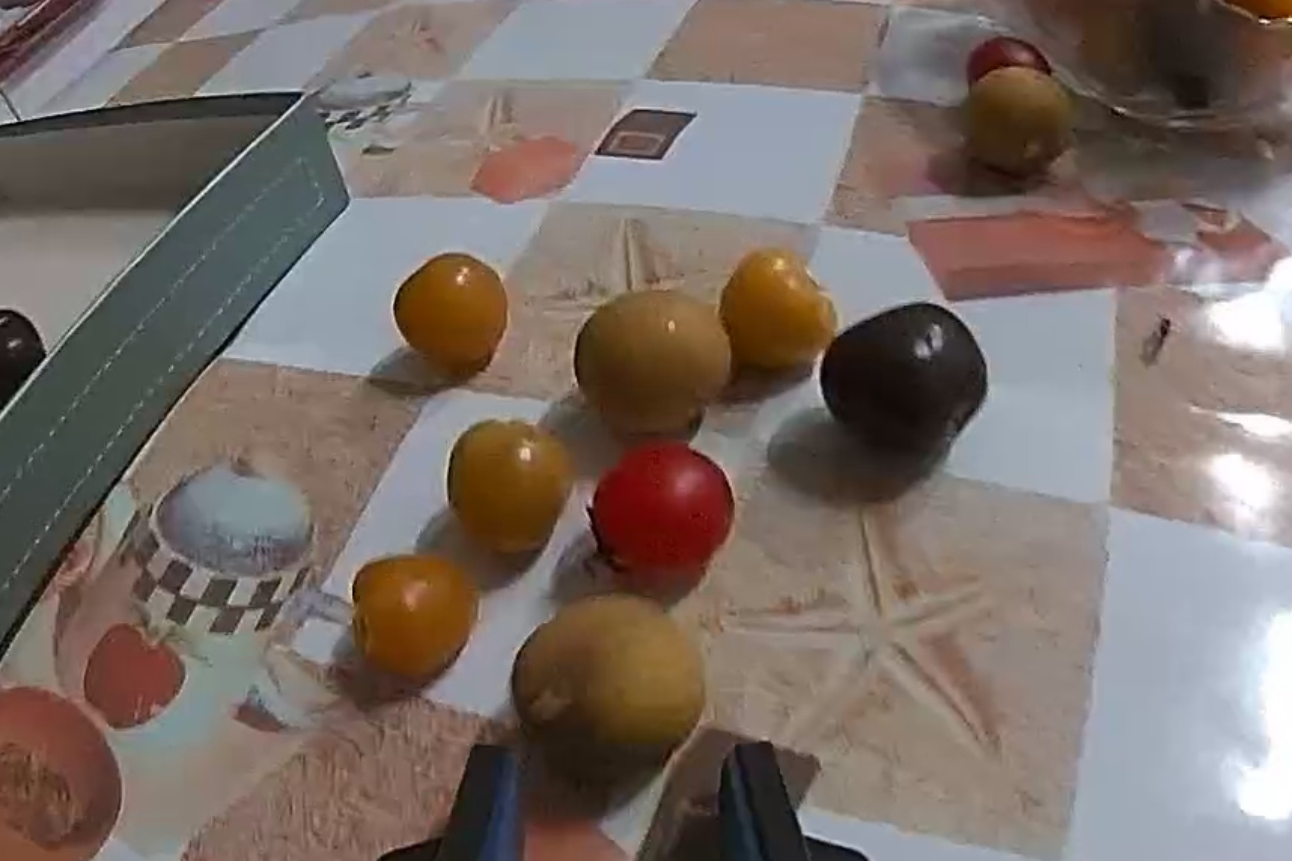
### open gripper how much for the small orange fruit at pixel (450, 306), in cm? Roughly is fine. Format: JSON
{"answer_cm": 2}

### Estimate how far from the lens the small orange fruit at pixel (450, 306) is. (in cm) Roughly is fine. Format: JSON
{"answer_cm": 18}

